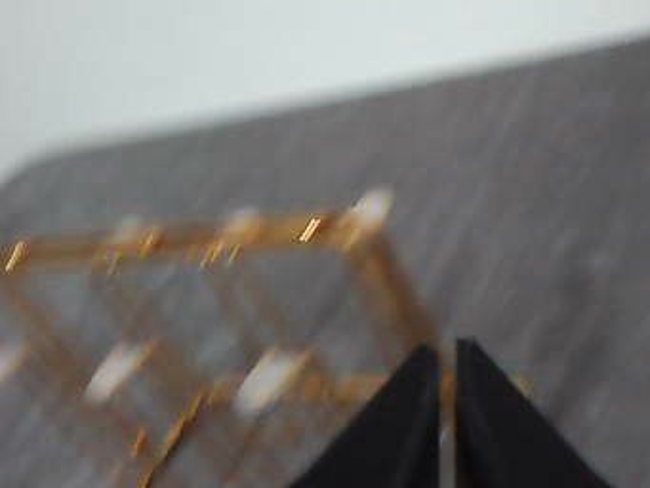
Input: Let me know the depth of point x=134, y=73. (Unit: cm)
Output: 98.8 centimetres or so.
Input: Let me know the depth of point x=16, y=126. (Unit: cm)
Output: 112.8 centimetres or so.
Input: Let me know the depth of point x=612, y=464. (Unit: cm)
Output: 40.7 centimetres or so.
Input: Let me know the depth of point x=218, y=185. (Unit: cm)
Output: 83.1 centimetres or so.
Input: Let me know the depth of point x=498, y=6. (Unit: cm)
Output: 75.1 centimetres or so.
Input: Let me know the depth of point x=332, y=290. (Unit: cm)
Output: 61.8 centimetres or so.
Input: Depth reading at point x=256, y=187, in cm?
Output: Around 79.4 centimetres.
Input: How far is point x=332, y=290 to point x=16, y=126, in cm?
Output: I get 66.5 centimetres.
